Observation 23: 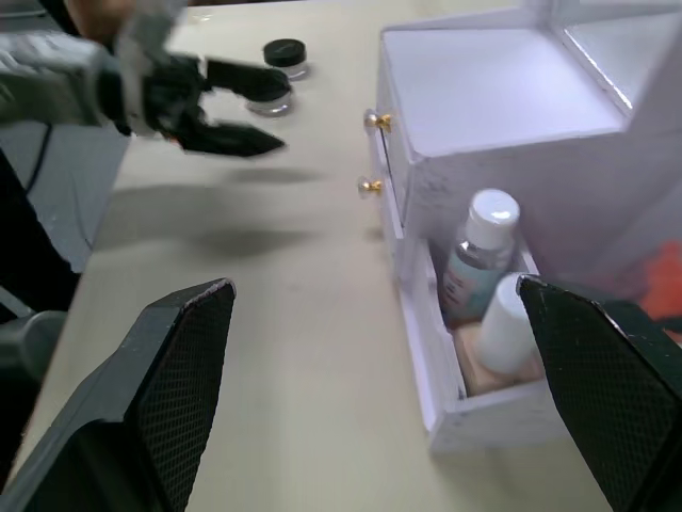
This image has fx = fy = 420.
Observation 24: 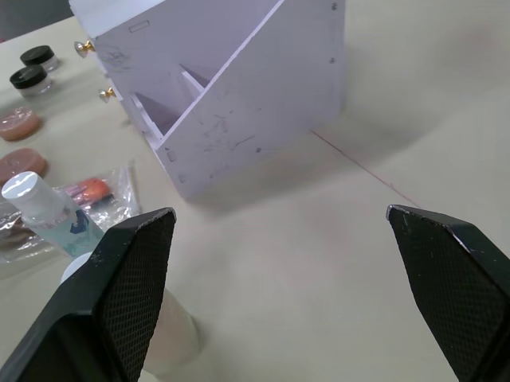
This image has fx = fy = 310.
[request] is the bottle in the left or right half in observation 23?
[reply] right
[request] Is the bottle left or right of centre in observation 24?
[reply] left
